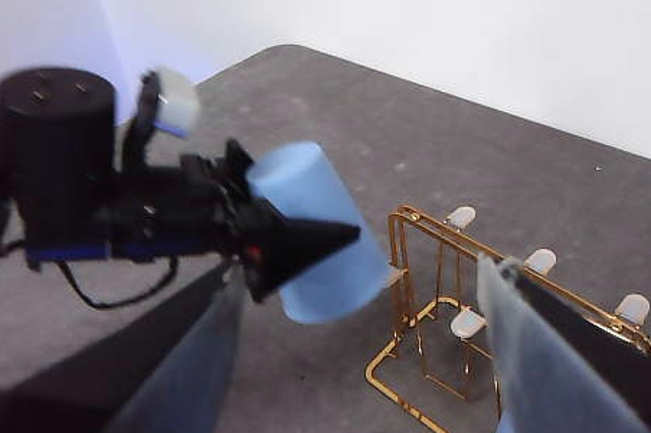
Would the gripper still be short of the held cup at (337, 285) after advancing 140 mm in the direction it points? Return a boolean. true
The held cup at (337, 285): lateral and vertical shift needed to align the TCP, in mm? left by 25 mm, down by 185 mm
